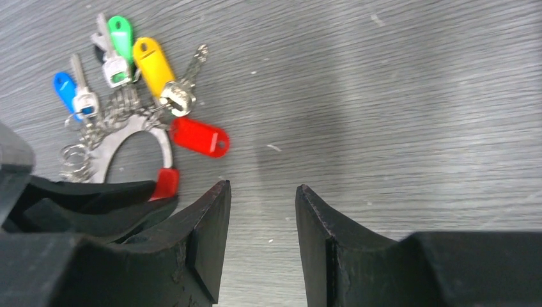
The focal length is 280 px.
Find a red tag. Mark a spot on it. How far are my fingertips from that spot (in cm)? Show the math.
Where the fingertips would meet: at (261, 190), depth ≈ 14.9 cm
Red tag: at (196, 135), depth ≈ 20.0 cm
Ahead = object depth - fingertip depth = 20.0 - 14.9 = 5.1 cm
Right of the fingertips ≈ -4.8 cm
Down from the fingertips ≈ -3.3 cm
Straight-line distance = √(ahead² + right² + down²) = √(5.1² + (-4.8)² + (-3.3)²) = 7.7 cm
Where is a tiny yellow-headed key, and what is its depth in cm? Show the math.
Location: (149, 57)
Edge pixels: (139, 38), (164, 85)
Span in the image = √((164 - 139)² + (85 - 38)²) = 53 px
True span ≈ 3.7 cm
Distance = focal length × true span / span in the image = 280 × 3.7 / 53 = 19.5 cm
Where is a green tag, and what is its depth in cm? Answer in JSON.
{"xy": [119, 25], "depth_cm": 20.3}
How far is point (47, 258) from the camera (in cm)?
3.2
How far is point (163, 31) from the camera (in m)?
0.196
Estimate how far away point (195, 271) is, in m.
0.077
